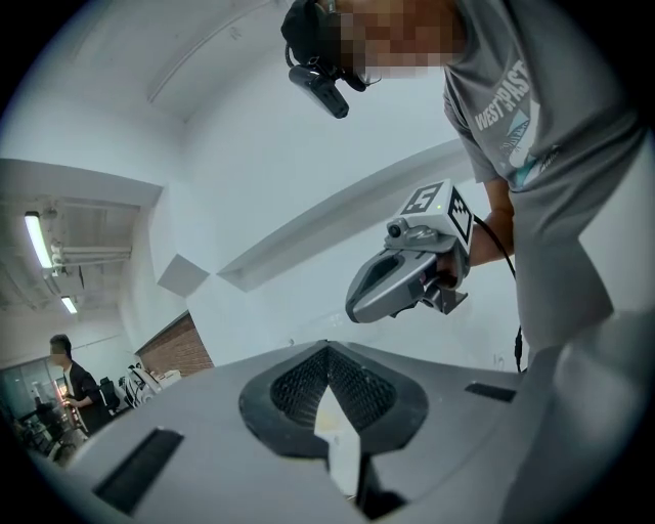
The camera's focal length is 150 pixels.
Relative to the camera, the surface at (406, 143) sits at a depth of 0.426 m.
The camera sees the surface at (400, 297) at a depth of 0.150 m.
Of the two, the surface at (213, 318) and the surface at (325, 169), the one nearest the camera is the surface at (325, 169).
